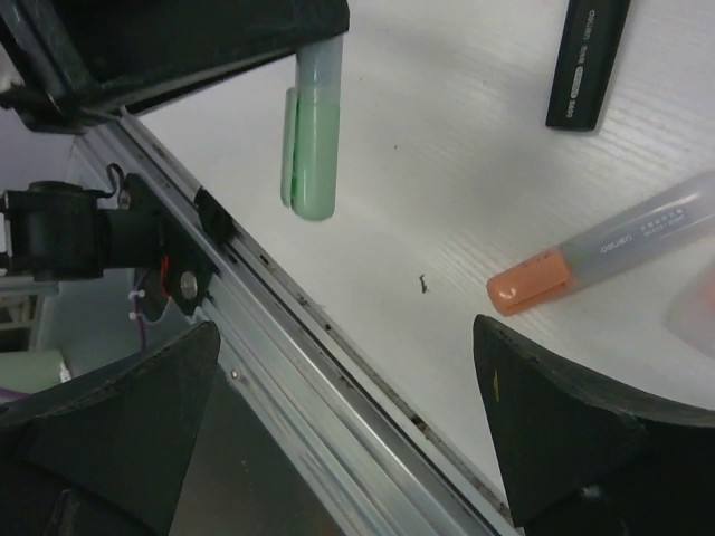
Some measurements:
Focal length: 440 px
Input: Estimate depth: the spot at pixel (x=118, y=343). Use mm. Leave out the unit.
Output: 568
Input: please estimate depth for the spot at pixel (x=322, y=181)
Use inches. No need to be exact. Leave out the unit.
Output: 6
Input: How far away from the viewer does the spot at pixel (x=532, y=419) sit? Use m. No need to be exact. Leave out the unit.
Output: 0.10
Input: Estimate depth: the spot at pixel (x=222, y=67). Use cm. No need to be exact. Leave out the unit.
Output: 12
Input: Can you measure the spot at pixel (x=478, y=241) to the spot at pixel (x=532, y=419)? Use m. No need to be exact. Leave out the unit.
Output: 0.17
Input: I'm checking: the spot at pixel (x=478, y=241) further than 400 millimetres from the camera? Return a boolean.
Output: False
